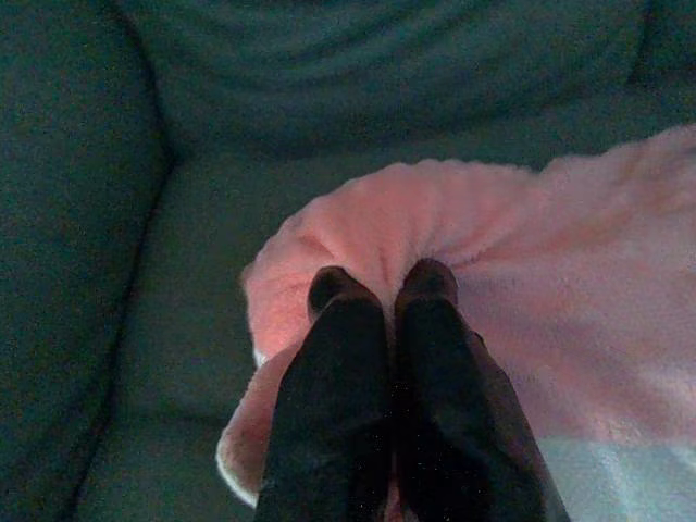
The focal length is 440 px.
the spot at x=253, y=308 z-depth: 11.9 cm
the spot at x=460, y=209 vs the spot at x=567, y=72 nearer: the spot at x=460, y=209
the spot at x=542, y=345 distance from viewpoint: 9.8 cm
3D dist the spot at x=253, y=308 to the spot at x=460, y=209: 6.1 cm
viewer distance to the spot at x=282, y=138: 39.7 cm
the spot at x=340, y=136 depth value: 39.5 cm
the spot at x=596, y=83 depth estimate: 40.3 cm
